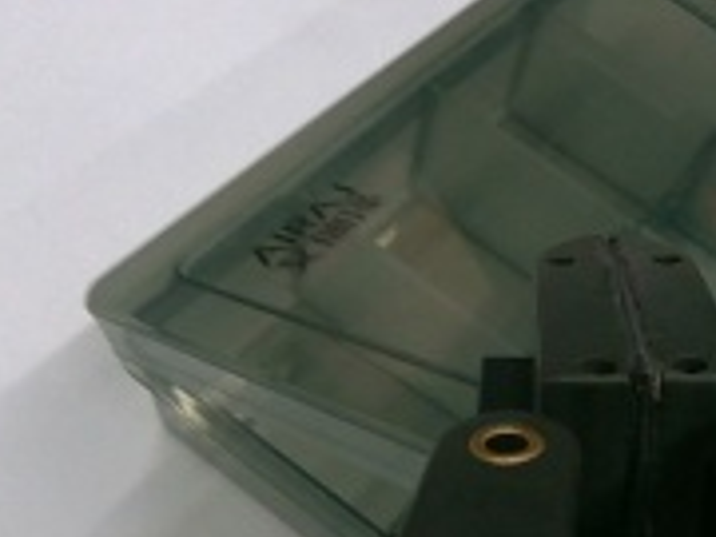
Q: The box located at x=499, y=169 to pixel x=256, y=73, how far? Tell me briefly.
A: distance from the box located at x=499, y=169 to pixel x=256, y=73 is roughly 7.8cm
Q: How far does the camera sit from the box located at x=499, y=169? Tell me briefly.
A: The box located at x=499, y=169 lies at roughly 25.6cm from the camera.
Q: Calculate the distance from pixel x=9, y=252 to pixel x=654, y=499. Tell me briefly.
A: The real-world distance between pixel x=9, y=252 and pixel x=654, y=499 is approximately 18.8cm.
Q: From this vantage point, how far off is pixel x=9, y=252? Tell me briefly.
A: Measured from the camera, pixel x=9, y=252 is 23.1cm away.
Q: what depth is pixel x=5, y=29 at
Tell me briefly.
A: Pixel x=5, y=29 lies at roughly 27.3cm from the camera.
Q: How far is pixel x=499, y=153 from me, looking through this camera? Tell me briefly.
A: The camera is separated from pixel x=499, y=153 by 25.9cm.
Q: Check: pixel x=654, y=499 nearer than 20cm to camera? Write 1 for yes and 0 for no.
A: 1
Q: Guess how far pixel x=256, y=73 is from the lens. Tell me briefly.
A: From the lens, pixel x=256, y=73 is about 27.4cm away.
